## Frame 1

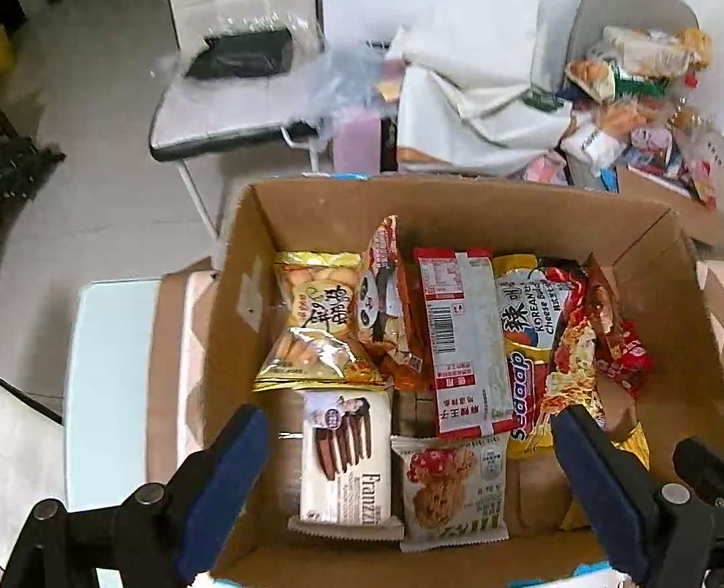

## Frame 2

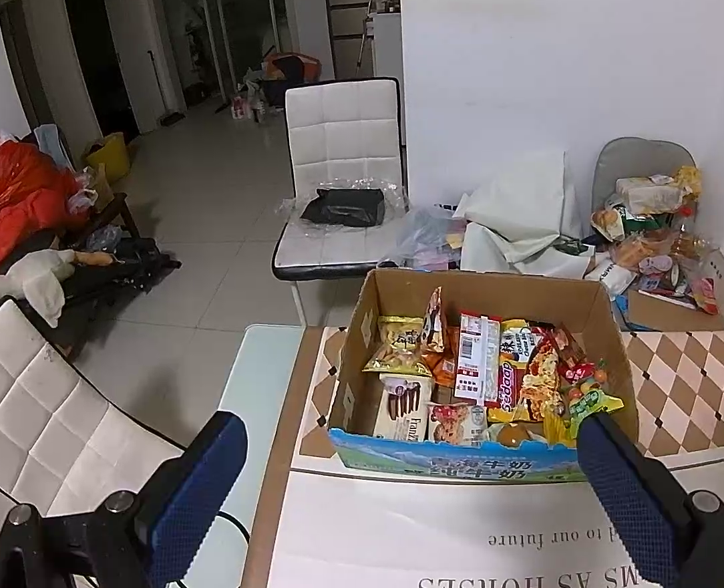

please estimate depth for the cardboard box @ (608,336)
Estimated at 461 millimetres.

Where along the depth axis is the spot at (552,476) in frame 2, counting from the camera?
Around 404 millimetres.

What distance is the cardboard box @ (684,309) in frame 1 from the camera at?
Roughly 243 millimetres.

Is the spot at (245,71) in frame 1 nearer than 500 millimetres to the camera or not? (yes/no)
no

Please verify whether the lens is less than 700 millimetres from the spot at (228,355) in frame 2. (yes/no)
no

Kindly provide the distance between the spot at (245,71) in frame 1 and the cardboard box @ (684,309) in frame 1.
It comes to 974 millimetres.

